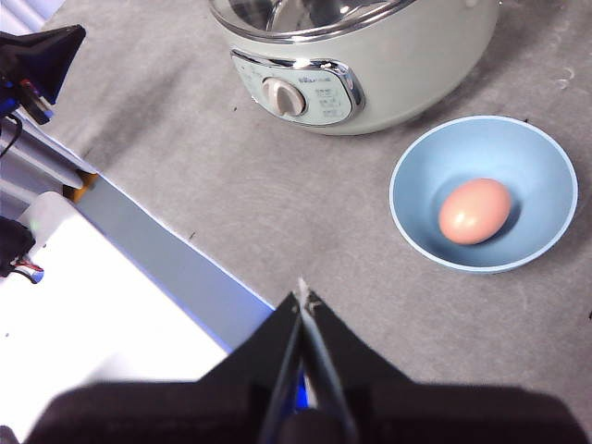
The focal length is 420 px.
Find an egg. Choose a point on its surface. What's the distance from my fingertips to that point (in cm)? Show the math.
Where the fingertips would meet: pixel (302, 301), depth ~ 13.4 cm
Egg: pixel (474, 211), depth ~ 30.5 cm
Ahead = object depth - fingertip depth = 30.5 - 13.4 = 17.1 cm
Right of the fingertips ~ 12.4 cm
Down from the fingertips ~ -3.3 cm
Distance = sqrt(ahead**2 + right**2 + down**2) = sqrt(17.1**2 + 12.4**2 + (-3.3)**2) = 21.4 cm
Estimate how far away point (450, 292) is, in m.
0.33
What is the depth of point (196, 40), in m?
0.56
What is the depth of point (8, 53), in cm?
37.9
